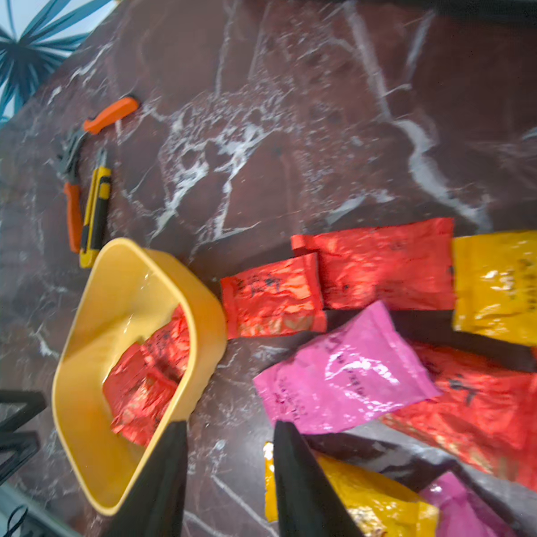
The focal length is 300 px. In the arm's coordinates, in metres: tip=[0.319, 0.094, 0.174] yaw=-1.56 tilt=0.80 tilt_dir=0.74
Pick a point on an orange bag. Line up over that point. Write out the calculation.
Orange bag: pixel (491, 418)
Where the gripper would land: (336, 367)
Offset right in the image ≈ 0.076 m
Offset up in the image ≈ -0.018 m
Image right, in the arm's axes = (cos(yaw), sin(yaw)) = (cos(-1.56), sin(-1.56)) = (0.011, -1.000)
Image up, in the arm's axes = (-sin(yaw), cos(yaw)) = (1.000, 0.011)
Move = offset right × image right + offset up × image up = 0.076 × (0.011, -1.000) + (-0.018) × (1.000, 0.011) = (-0.017, -0.076) m
Target = tip + move = (0.319, 0.094) + (-0.017, -0.076) = (0.302, 0.018) m
Distance to move = √((-0.017)² + (-0.076)²) = 0.078 m
Already lined up (within 0.02 m)? 0.078 ≥ 0.02, so no
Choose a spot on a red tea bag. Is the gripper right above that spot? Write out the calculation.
Red tea bag: pixel (273, 295)
Where the gripper would land: (336, 367)
Offset right in the image ≈ -0.056 m
Offset up in the image ≈ 0.043 m
Image right, in the arm's axes = (cos(yaw), sin(yaw)) = (cos(-1.56), sin(-1.56)) = (0.011, -1.000)
Image up, in the arm's axes = (-sin(yaw), cos(yaw)) = (1.000, 0.011)
Move = offset right × image right + offset up × image up = -0.056 × (0.011, -1.000) + 0.043 × (1.000, 0.011) = (0.042, 0.056) m
Target = tip + move = (0.319, 0.094) + (0.042, 0.056) = (0.361, 0.150) m
Distance to move = √(0.042² + 0.056²) = 0.070 m
Lined up (within 0.02 m)? 0.070 ≥ 0.02, so no
